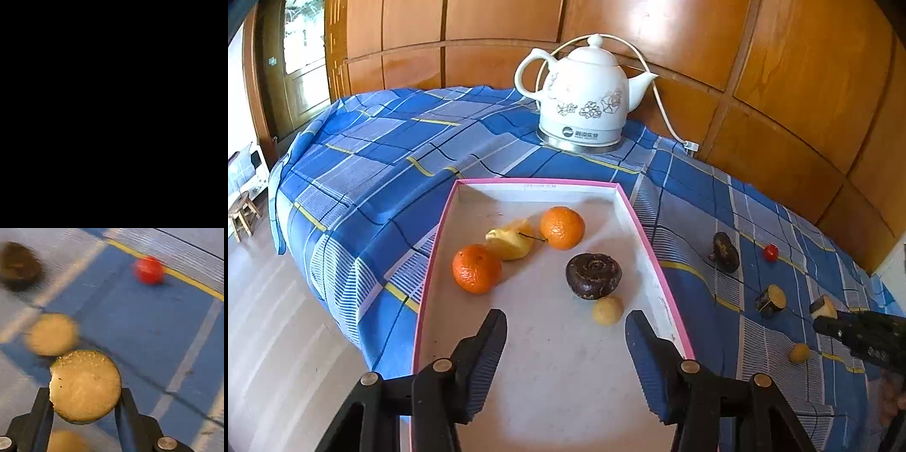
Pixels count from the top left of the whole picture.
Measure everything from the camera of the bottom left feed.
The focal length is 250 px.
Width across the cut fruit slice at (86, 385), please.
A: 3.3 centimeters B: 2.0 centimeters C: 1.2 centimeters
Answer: A: 3.3 centimeters
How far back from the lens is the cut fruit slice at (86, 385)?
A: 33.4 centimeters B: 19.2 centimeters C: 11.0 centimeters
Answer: C: 11.0 centimeters
